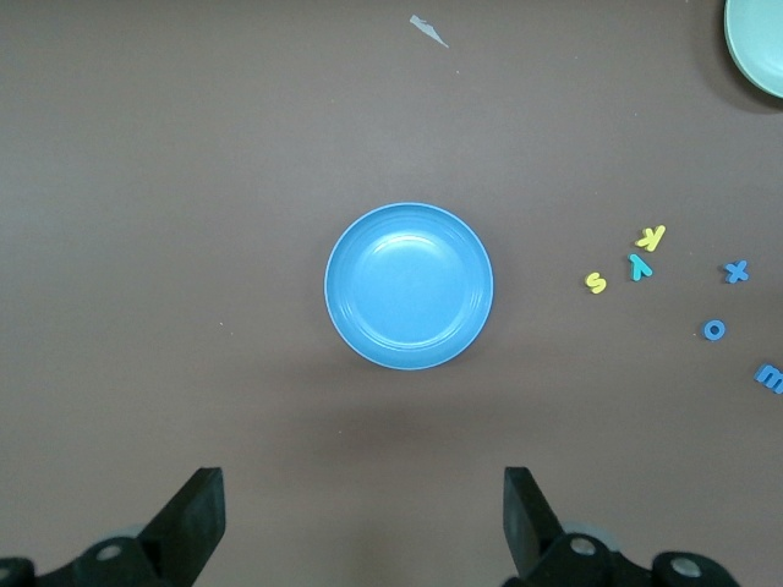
<question>Distance from the jaw tips to the blue plate at [409, 269] along the approach axis (inches)? A rough figure will do. Number only.</question>
<answer>16</answer>
<question>For this frame, decide whether the end effector is aligned with the blue plate at [409, 269] to within 1 in. True or false?</question>
<answer>false</answer>
